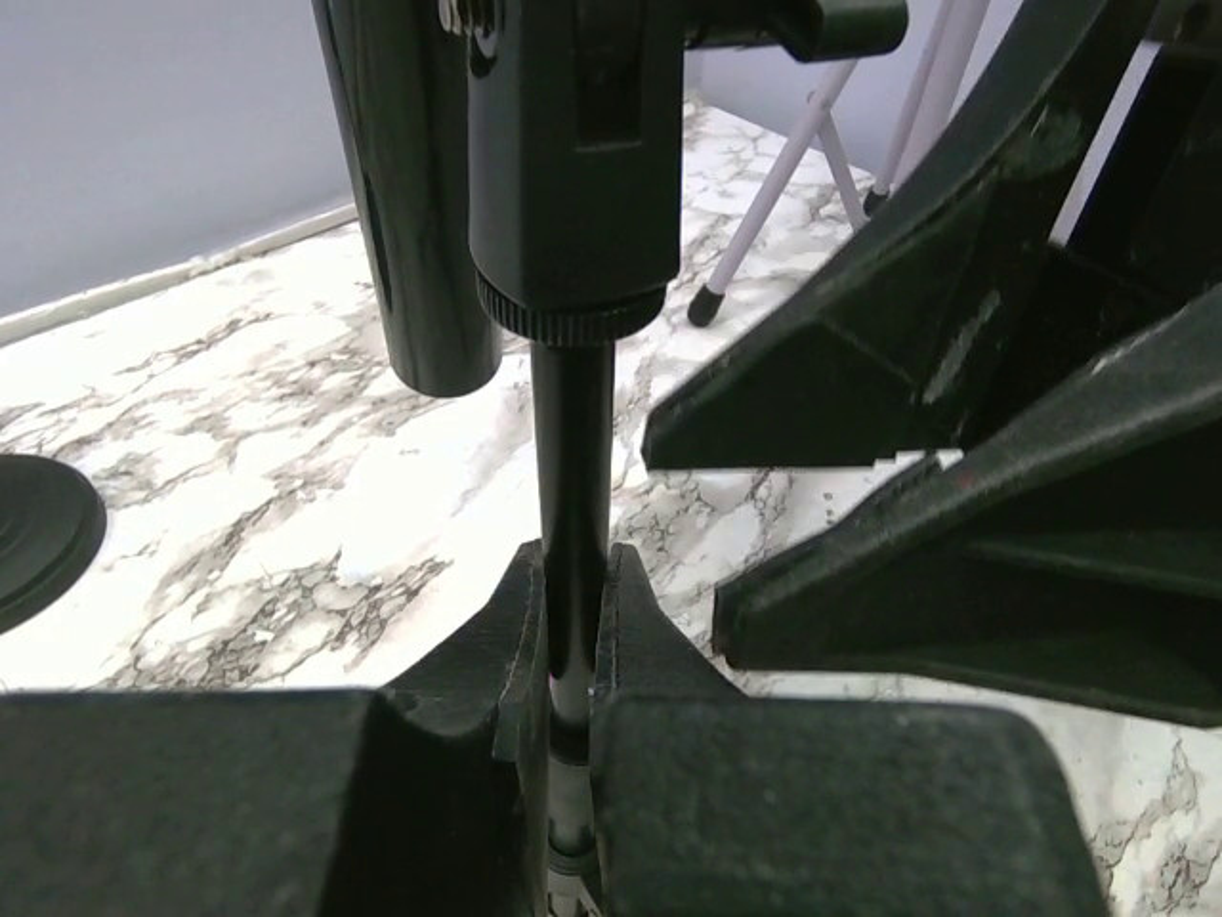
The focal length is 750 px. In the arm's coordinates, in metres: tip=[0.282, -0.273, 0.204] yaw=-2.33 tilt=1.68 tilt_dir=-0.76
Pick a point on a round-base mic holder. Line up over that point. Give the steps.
Round-base mic holder: at (52, 514)
Where the gripper would land: (574, 876)
Error right in the image ≈ -0.261 m
Error up in the image ≈ 0.152 m
Image right, in the arm's axes = (cos(yaw), sin(yaw)) = (cos(-2.33), sin(-2.33)) = (-0.688, -0.725)
Image up, in the arm's axes = (-sin(yaw), cos(yaw)) = (0.725, -0.688)
Move = error right × image right + error up × image up = -0.261 × (-0.688, -0.725) + 0.152 × (0.725, -0.688) = (0.290, 0.085) m
Goal = tip + move = (0.282, -0.273) + (0.290, 0.085) = (0.572, -0.188) m
Length of the move = √(0.290² + 0.085²) = 0.302 m
Lined up to begin with (within 0.02 m)? 0.302 ≥ 0.02, so no
